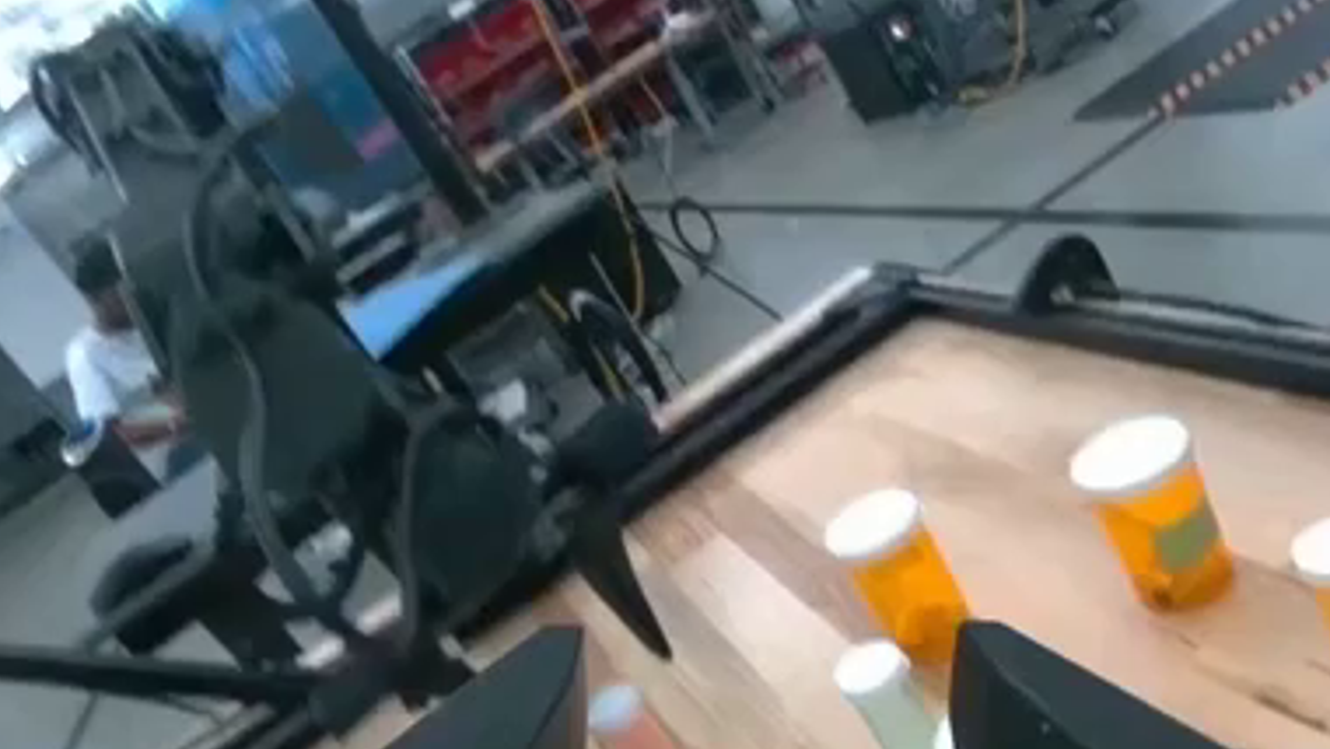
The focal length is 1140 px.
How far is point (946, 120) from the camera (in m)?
5.147
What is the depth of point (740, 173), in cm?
592.9
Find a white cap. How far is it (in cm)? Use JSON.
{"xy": [1128, 456], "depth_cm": 43.9}
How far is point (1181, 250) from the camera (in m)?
2.949
